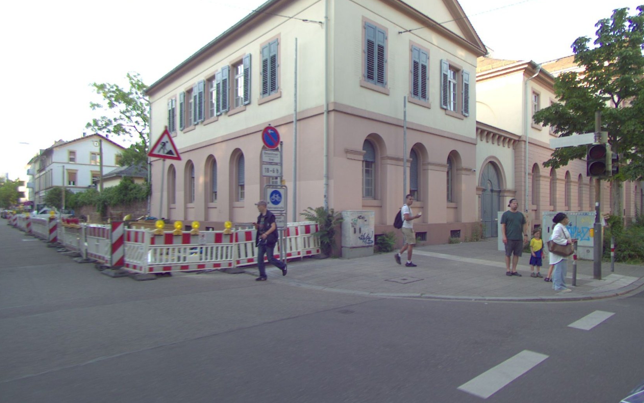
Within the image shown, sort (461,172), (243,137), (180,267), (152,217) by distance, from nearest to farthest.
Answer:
1. (180,267)
2. (243,137)
3. (461,172)
4. (152,217)

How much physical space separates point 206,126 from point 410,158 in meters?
9.87

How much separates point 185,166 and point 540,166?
68.3 ft

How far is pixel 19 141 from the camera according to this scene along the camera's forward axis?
2874 cm

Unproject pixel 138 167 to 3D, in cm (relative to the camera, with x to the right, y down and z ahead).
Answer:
(-1550, -279, 3289)

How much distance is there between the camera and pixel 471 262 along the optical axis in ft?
36.2

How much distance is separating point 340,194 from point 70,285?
7350mm

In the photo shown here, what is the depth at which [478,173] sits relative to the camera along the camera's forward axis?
18983 mm

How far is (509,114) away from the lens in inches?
885

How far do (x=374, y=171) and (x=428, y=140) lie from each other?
3.04 meters

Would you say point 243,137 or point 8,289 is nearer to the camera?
point 8,289

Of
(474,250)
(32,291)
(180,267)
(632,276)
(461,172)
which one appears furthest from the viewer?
(461,172)

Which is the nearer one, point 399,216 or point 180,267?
point 180,267

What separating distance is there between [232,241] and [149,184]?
670 inches

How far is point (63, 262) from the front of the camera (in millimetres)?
11567

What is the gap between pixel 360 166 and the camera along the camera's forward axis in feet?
41.7

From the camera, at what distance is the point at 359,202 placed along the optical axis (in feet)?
41.7

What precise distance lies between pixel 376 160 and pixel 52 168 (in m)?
62.8

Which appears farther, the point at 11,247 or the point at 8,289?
the point at 11,247

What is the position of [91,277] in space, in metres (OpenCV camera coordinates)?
(-5.18, 1.65, 8.71)

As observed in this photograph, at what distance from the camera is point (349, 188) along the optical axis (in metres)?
12.4

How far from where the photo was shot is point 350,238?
11.8m

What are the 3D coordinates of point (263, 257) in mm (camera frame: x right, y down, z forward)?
(-1330, 1231, 8824)
